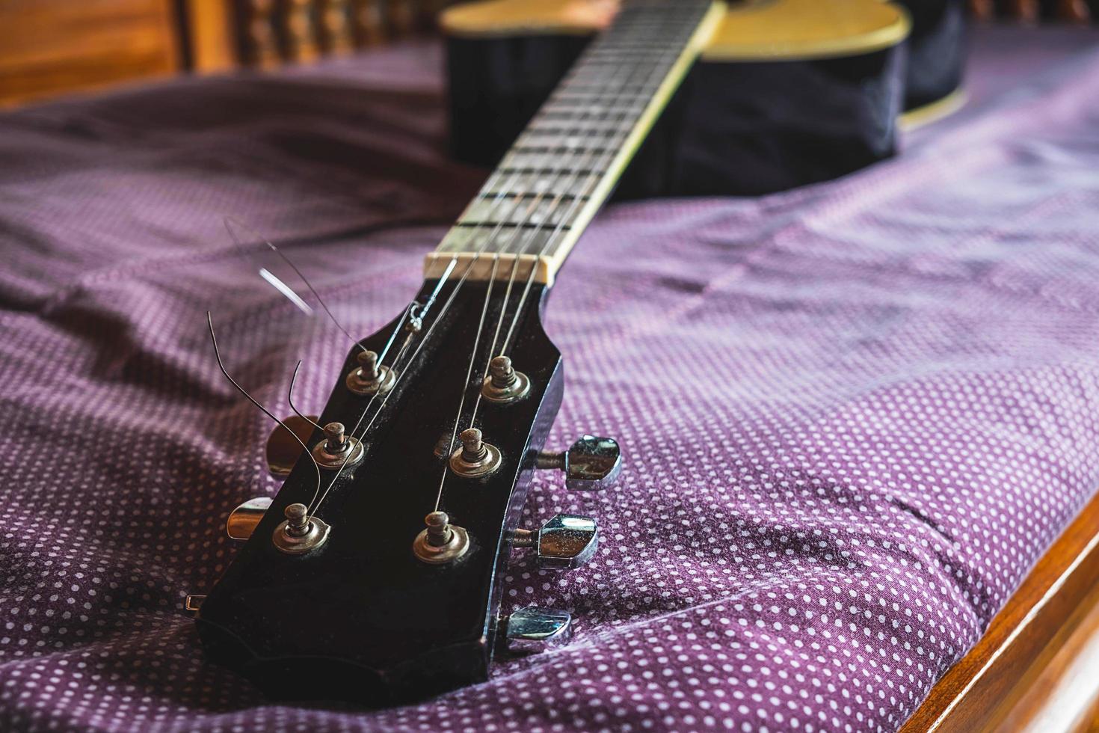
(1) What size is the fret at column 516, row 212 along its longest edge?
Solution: 4.4 centimetres
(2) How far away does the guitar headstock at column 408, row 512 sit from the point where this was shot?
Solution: 45.9 centimetres
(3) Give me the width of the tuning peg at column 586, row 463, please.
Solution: 1.7 centimetres
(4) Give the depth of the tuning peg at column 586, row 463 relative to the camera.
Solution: 48.5 centimetres
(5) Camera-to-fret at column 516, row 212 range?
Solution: 62.0 centimetres
